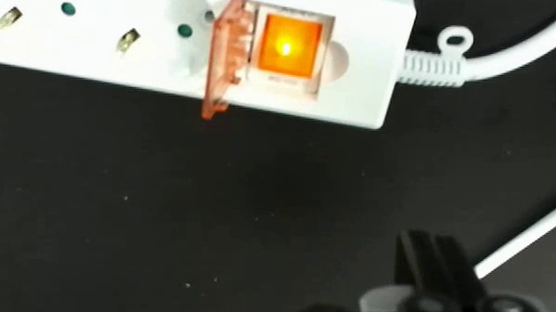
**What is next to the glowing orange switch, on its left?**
an open, see-through orange cover

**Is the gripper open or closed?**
closed

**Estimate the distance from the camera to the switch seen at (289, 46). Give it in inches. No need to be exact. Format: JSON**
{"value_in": 10}

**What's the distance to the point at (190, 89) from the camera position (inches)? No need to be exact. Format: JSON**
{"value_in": 10}

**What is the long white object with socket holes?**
a power strip

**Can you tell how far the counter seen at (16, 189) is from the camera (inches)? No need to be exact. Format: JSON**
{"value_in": 13}

